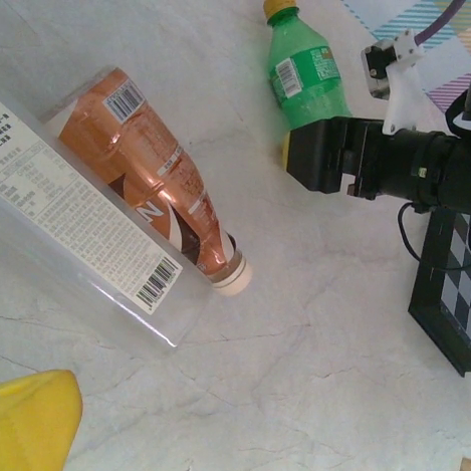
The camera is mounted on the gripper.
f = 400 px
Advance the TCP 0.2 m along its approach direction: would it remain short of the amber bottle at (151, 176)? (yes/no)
No.
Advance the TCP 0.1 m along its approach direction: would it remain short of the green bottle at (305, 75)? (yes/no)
Yes.
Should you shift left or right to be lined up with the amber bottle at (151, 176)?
left
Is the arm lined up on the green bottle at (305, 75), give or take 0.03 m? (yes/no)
No.
